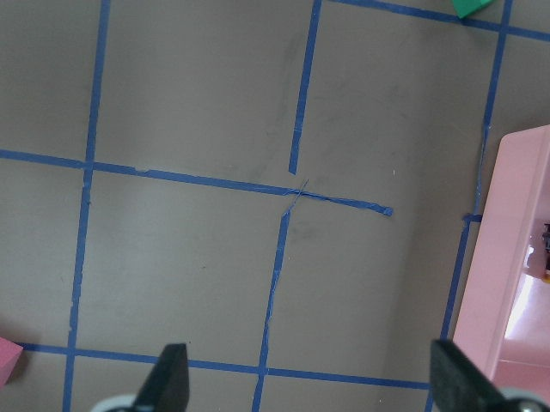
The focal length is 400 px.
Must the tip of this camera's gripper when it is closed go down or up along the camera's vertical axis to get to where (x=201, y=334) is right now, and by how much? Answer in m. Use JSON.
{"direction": "down", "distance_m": 0.104}

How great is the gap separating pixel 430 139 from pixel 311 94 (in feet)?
0.524

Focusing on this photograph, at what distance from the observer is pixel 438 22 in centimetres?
48.1

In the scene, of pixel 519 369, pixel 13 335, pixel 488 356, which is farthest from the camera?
pixel 519 369

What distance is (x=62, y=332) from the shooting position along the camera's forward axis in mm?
496

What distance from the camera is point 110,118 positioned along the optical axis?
1.538 ft

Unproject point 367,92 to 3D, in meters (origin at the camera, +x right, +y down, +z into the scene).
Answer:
(0.111, -0.141, 0.485)

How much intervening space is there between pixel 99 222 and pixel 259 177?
0.659 feet

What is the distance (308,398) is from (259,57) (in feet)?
1.441

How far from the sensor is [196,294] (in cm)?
50.2

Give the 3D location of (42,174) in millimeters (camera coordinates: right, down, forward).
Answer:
(-276, -39, 471)

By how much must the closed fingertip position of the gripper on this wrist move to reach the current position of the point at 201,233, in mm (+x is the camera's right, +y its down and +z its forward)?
(-104, -26, 332)

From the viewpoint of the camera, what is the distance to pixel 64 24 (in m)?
0.453

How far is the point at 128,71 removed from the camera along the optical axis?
0.464 metres

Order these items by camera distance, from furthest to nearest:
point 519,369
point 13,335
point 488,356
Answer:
point 519,369 > point 13,335 > point 488,356

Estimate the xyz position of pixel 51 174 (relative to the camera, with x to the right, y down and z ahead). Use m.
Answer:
(-0.265, -0.039, 0.472)

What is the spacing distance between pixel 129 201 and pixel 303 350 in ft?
0.954

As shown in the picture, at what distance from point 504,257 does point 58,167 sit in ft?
1.732

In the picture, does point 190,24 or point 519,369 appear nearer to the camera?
point 190,24

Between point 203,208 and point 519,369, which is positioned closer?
point 203,208

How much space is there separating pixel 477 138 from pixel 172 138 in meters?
0.378

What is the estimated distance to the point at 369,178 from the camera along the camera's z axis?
498mm

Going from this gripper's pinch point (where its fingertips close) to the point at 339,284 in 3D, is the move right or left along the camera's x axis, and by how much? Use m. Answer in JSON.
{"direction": "right", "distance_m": 0.069}

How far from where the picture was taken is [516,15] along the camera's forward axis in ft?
1.595

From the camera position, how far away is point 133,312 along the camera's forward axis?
49.9cm

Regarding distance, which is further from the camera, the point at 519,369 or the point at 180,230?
the point at 519,369

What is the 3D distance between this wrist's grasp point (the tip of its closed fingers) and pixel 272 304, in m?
0.356
